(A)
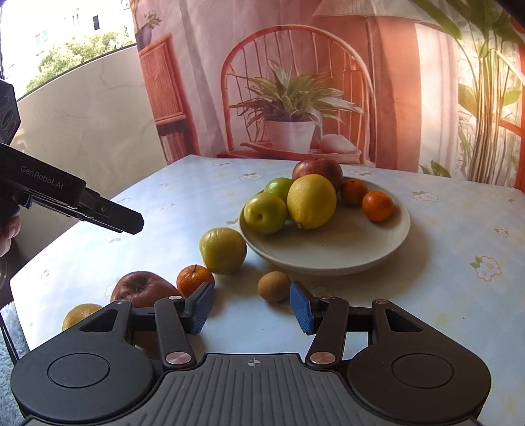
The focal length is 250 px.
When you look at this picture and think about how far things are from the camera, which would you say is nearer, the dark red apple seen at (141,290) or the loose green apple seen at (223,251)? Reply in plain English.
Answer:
Of the loose green apple seen at (223,251) and the dark red apple seen at (141,290), the one nearer the lens is the dark red apple.
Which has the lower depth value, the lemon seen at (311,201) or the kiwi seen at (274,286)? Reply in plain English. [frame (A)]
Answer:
Between the lemon seen at (311,201) and the kiwi seen at (274,286), the one closer to the camera is the kiwi.
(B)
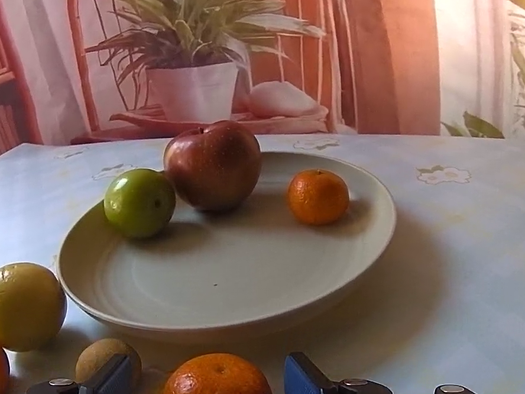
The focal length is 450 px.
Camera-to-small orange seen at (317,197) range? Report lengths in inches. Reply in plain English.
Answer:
The camera sees the small orange seen at (317,197) at a depth of 10.1 inches.
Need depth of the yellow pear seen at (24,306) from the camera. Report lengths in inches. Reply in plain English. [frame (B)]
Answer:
The depth of the yellow pear seen at (24,306) is 8.2 inches.
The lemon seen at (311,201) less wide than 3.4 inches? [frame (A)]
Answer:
yes
